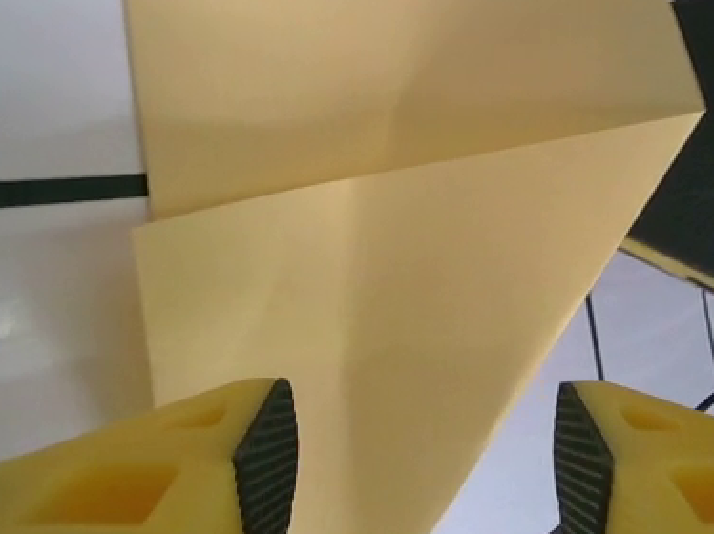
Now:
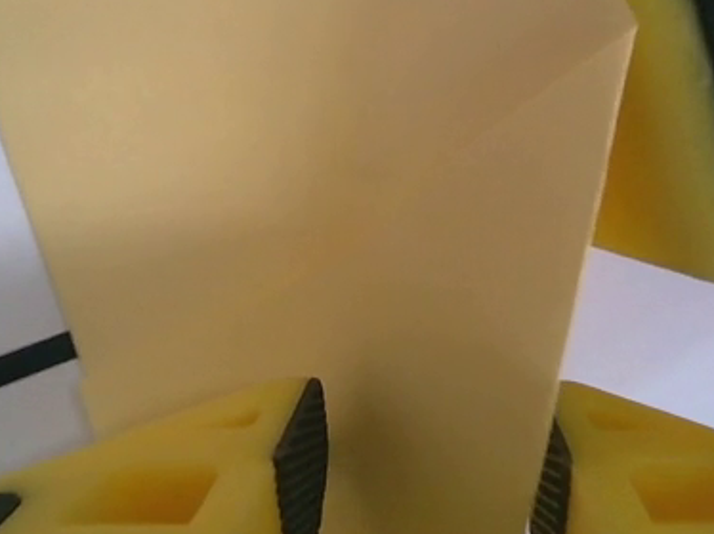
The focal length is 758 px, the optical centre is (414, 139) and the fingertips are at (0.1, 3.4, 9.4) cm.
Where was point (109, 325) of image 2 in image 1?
[174, 178]
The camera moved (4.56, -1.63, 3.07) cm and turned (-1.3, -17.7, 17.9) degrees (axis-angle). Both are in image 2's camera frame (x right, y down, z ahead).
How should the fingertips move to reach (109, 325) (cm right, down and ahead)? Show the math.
Same point in image 1: (174, 178)
Lens distortion: small
Corrected for the turn = (174, 178) rotated by (1.3, 17.7, -17.9) degrees = (432, 193)
Parallax in x = 432 - 109 = 323 px
Pixels from centre = 432 - 414 = 18 px
Depth = (focal length × move right - pixels from centre × move ahead) / parallax = (758 × 4.56 - 18 × 3.07) / 323 = (3456.48 - 55.26) / 323 = 3401.22 / 323 = 10.5 cm
Right of the camera = (x - centre x) × depth / focal length = (109 - 414) × 10.5 / 758 = -4.2 cm
Down from the camera = (y - centre y) × depth / focal length = (325 - 139) × 10.5 / 758 = 2.6 cm
Offset = (right, down, depth) - fingertips = (-4.2, 2.6, 10.5) - (0.1, 3.4, 9.4) = (-4.3, -0.8, 1.1) cm
Between the fingers? maybe
